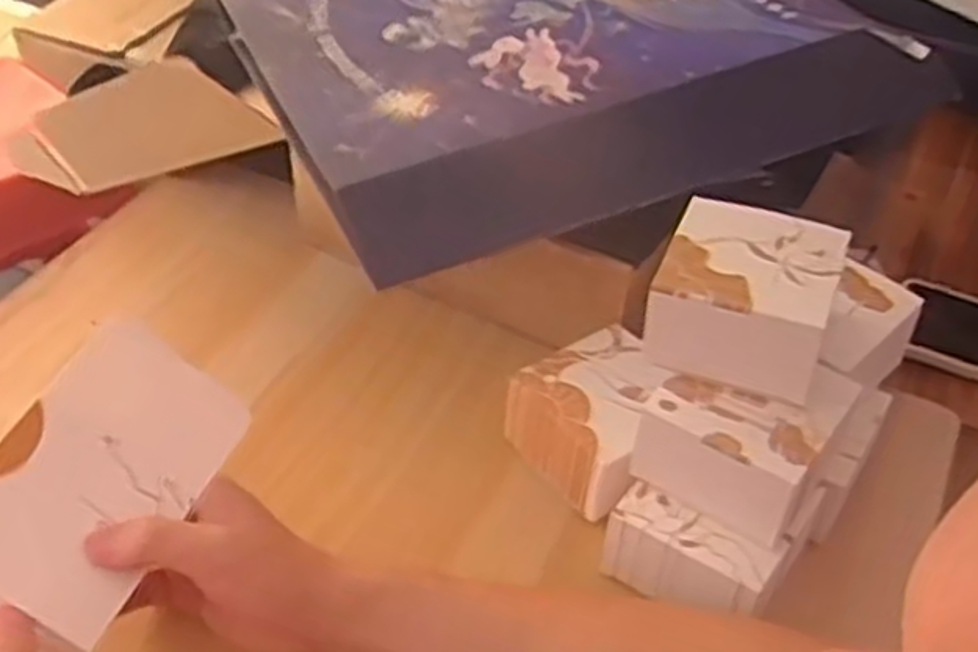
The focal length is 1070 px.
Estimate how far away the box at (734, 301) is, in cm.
54.2
